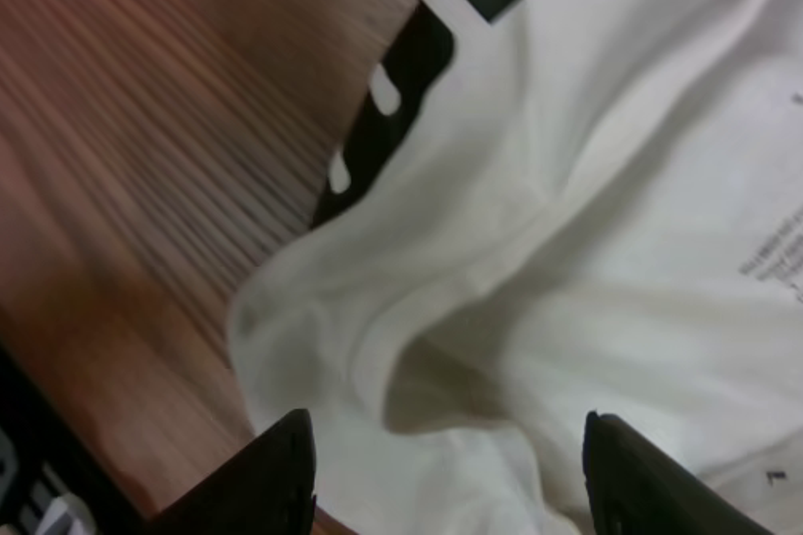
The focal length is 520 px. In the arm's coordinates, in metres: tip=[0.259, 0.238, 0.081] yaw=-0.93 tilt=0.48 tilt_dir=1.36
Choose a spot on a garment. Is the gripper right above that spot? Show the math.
Garment: pixel (648, 238)
Spot straight below the gripper: (520, 360)
Offset right in the image ≈ 0.032 m
Offset up in the image ≈ 0.035 m
Image right, in the arm's axes = (cos(yaw), sin(yaw)) = (cos(-0.93), sin(-0.93)) = (0.598, -0.802)
Image up, in the arm's axes = (-sin(yaw), cos(yaw)) = (0.802, 0.598)
Move = offset right × image right + offset up × image up = 0.032 × (0.598, -0.802) + 0.035 × (0.802, 0.598) = (0.047, -0.005) m
Goal = tip + move = (0.259, 0.238) + (0.047, -0.005) = (0.306, 0.233) m
Length of the move = √(0.047² + (-0.005)²) = 0.047 m
Lined up (within 0.02 m)? 0.047 ≥ 0.02, so no
